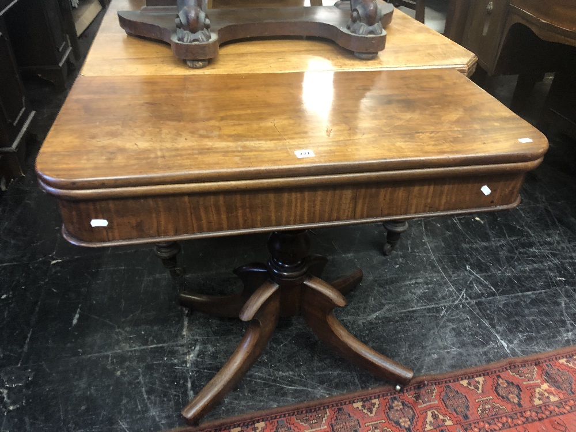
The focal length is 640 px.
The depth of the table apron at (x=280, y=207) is 1.2 meters.
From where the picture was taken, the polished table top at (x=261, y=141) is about 1.2 meters away.
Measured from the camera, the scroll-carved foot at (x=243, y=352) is 1.6 meters away.
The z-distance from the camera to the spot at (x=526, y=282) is 2.0 meters.
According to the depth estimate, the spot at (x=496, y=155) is 1.2 meters from the camera.
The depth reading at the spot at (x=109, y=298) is 1.9 meters.
